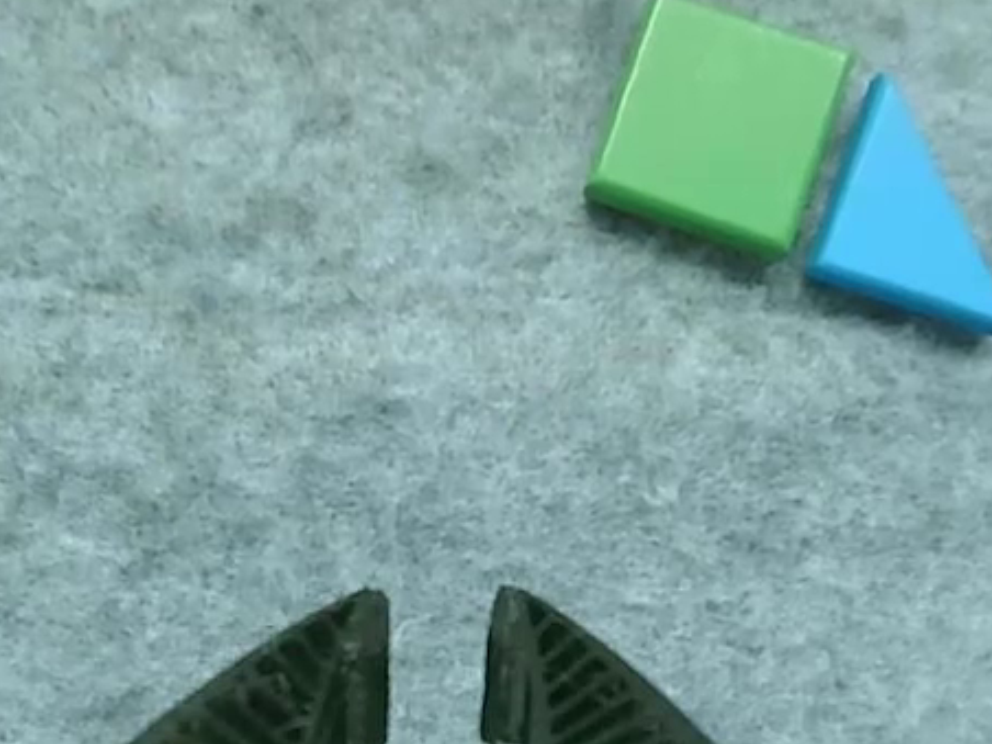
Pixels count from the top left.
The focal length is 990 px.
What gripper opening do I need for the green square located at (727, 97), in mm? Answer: 35 mm.
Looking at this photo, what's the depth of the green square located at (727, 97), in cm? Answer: 17 cm.
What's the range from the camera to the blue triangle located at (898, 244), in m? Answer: 0.17 m.
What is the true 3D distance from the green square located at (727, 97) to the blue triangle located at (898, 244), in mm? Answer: 38 mm.
